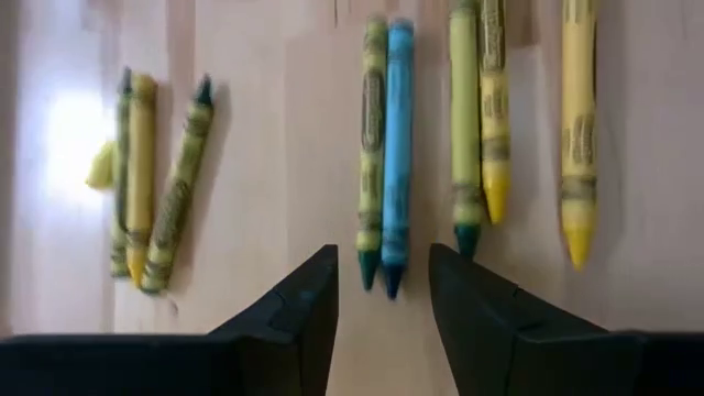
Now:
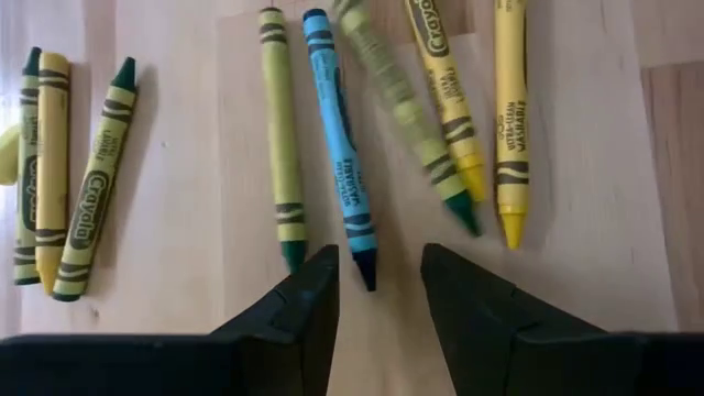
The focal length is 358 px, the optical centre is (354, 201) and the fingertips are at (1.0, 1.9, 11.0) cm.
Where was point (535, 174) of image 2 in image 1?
[604, 188]
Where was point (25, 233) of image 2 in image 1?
[119, 233]
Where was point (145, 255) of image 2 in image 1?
[219, 257]
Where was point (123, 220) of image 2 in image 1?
[200, 225]
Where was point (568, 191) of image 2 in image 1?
[640, 207]
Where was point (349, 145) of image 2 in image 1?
[407, 160]
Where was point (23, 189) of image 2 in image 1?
[118, 195]
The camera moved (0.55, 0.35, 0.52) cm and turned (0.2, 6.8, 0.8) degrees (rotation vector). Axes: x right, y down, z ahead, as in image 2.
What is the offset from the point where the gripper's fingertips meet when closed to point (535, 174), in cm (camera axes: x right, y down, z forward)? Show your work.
In image 1: (604, 188)
Lens distortion: small
With the camera's turn undone = (604, 188) rotated by (-0.2, -6.8, -0.8) degrees = (545, 187)
Parallax in y = 187 - 174 = 13 px
Pixels from centre = 187 - 201 = -14 px
Depth = (focal length × move down - pixels from centre × move ahead) / parallax = (358 × 0.35 - (-14) × 0.52) / 13 = (125.3 - (-7.28)) / 13 = 132.58 / 13 = 10.2 cm
Right of the camera = (x - centre x) × depth / focal length = (535 - 354) × 10.2 / 358 = 5.2 cm
Down from the camera = (y - centre y) × depth / focal length = (174 - 201) × 10.2 / 358 = -0.8 cm
Offset = (right, down, depth) - fingertips = (5.2, -0.8, 10.2) - (1.0, 1.9, 11.0) = (4.2, -2.7, -0.8) cm
If I closed now, would that point be between the fingertips? no
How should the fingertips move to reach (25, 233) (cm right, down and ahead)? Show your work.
In image 1: (119, 233)
Lens distortion: small
With the camera's turn undone = (119, 233) rotated by (-0.2, -6.8, -0.8) degrees = (53, 241)
Parallax in x = 53 - 25 = 28 px
Pixels from centre = 53 - 354 = -301 px
Depth = (focal length × move right - pixels from centre × move ahead) / parallax = (358 × 0.55 - (-301) × 0.52) / 28 = (196.9 - (-156.52)) / 28 = 353.42 / 28 = 12.6 cm
Right of the camera = (x - centre x) × depth / focal length = (25 - 354) × 12.6 / 358 = -11.6 cm
Down from the camera = (y - centre y) × depth / focal length = (233 - 201) × 12.6 / 358 = 1.1 cm
Offset = (right, down, depth) - fingertips = (-11.6, 1.1, 12.6) - (1.0, 1.9, 11.0) = (-12.6, -0.8, 1.6) cm
If I closed now, would that point be between the fingertips? no
